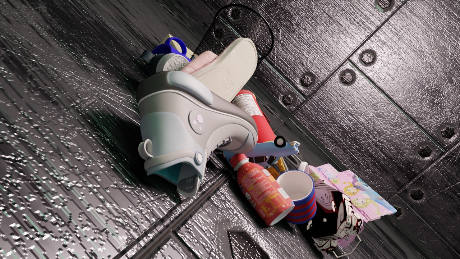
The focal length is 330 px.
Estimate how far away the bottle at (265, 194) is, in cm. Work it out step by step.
Edge pixels: (234, 155), (283, 218)
Physical size parallel to the image plane ≈ 14.3 cm
Size in pixels = √((283 − 234)² + (218 − 155)²) = 80 px
Depth = focal length × physical size ÷ size in pixels = 330 × 14.3 ÷ 80 = 59.0 cm
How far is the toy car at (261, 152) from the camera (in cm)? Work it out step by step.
Edge pixels: (227, 161), (297, 141)
Physical size parallel to the image plane ≈ 14.5 cm
Size in pixels = √((297 − 227)² + (161 − 141)²) = 73 px
Depth = focal length × physical size ÷ size in pixels = 330 × 14.5 ÷ 73 = 65.5 cm
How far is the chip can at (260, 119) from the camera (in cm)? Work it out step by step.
Edge pixels: (237, 94), (268, 165)
Physical size parallel to the image plane ≈ 20.2 cm
Size in pixels = √((268 − 237)² + (165 − 94)²) = 77 px
Depth = focal length × physical size ÷ size in pixels = 330 × 20.2 ÷ 77 = 86.6 cm
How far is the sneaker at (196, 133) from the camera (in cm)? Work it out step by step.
Edge pixels: (186, 73), (186, 196)
Physical size parallel to the image plane ≈ 18.7 cm
Size in pixels = 196 − 73 = 123 px
Depth = focal length × physical size ÷ size in pixels = 330 × 18.7 ÷ 123 = 50.2 cm
